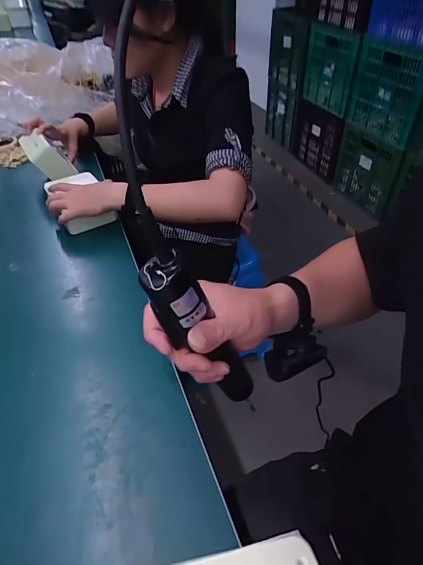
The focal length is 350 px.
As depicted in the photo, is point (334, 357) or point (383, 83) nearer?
point (334, 357)

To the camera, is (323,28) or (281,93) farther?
(281,93)

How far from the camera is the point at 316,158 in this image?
217.6cm

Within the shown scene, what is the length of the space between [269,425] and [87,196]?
80.9cm

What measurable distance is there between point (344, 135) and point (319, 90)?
0.998ft

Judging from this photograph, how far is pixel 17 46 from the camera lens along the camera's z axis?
1.099 meters

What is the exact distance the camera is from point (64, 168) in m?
0.771

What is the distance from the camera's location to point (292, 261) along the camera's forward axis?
1790 millimetres

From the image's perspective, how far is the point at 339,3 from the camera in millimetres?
1641

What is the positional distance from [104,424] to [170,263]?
0.269 m

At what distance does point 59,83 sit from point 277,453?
1.290 m

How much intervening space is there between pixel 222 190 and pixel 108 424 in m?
0.427

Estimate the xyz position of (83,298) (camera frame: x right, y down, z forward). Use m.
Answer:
(-0.212, 0.026, 0.581)

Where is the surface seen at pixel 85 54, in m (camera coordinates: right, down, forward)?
(-0.475, -0.854, 1.322)

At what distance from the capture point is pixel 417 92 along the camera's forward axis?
4.735 feet

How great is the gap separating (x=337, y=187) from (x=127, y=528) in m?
2.050

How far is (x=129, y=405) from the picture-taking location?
441 millimetres

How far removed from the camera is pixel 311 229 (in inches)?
76.13

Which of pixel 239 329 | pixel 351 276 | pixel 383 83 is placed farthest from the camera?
pixel 383 83

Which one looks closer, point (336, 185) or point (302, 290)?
point (302, 290)

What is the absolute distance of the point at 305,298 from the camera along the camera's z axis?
0.371 meters

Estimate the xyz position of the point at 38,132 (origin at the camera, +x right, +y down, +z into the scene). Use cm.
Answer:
(-38.7, -33.4, 78.6)

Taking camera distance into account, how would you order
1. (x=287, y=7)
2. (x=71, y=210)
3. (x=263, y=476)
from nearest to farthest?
(x=263, y=476) → (x=71, y=210) → (x=287, y=7)
